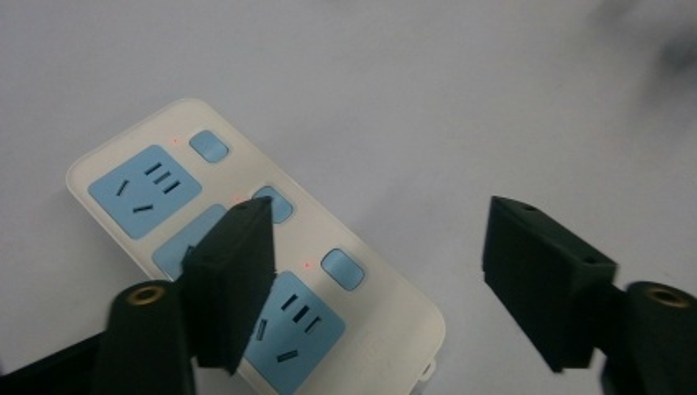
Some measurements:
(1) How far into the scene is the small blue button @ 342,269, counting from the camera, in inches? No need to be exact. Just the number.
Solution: 6
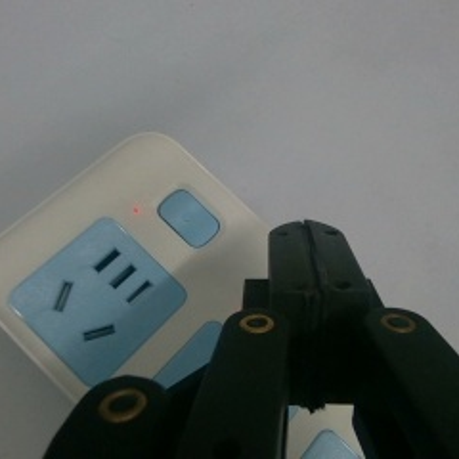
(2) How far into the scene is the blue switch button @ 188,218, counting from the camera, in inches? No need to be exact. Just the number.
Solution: 5
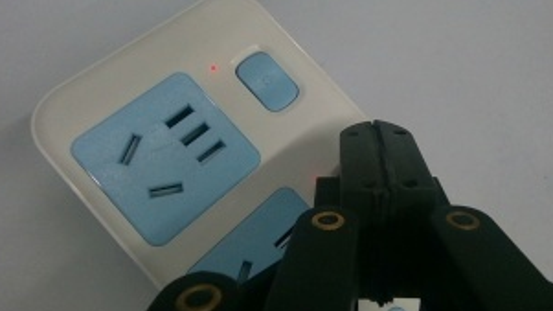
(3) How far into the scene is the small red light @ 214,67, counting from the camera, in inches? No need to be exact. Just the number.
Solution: 4
